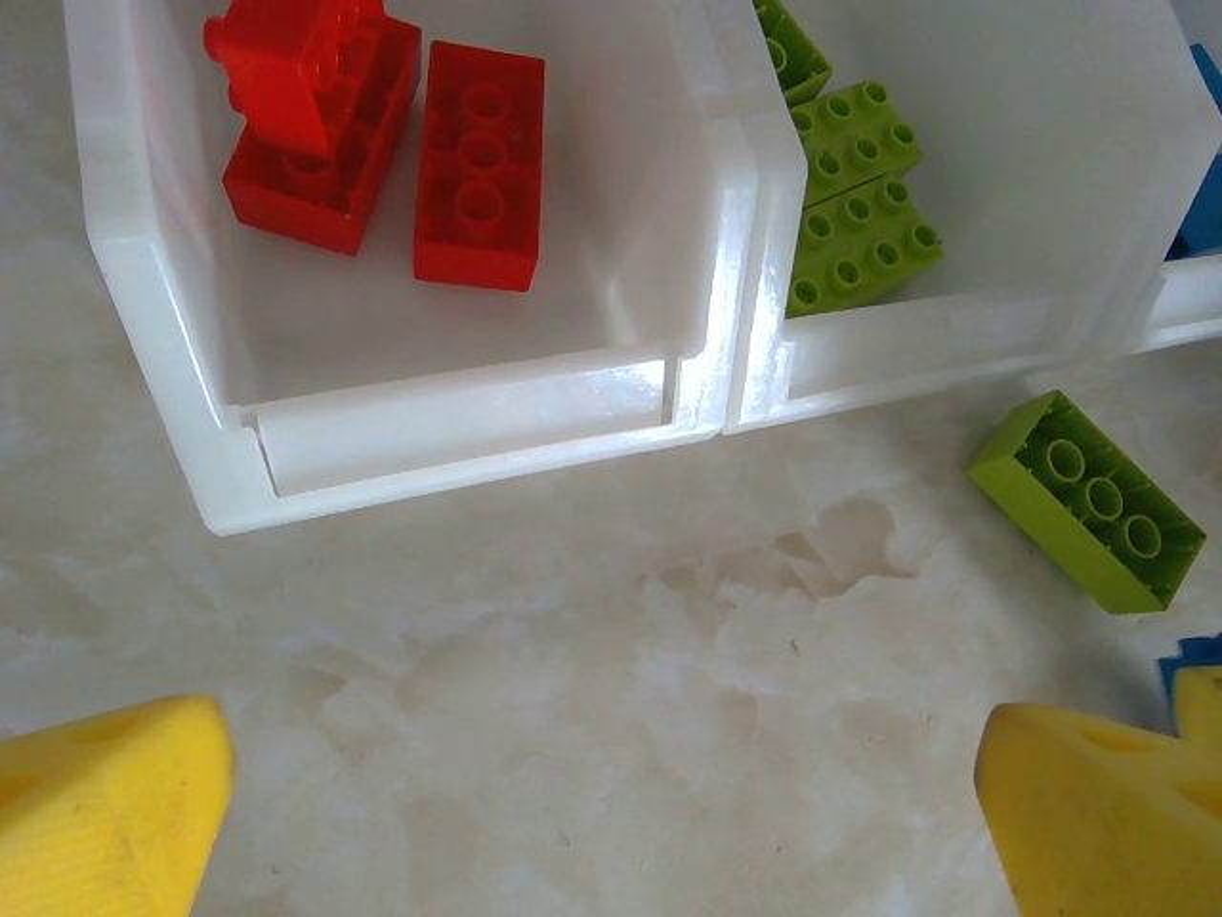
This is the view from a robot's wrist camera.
<question>Tapping the lime green lego at (854,138) on its right edge sends it which way, toward the centre or away from the centre of the image?
1: away from the centre
2: toward the centre</question>
<answer>2</answer>
<question>Would sliding the red lego at (482,163) leftward in the image start closing the horizontal gap to the lime green lego at (854,138)?
1: no
2: yes</question>
<answer>1</answer>
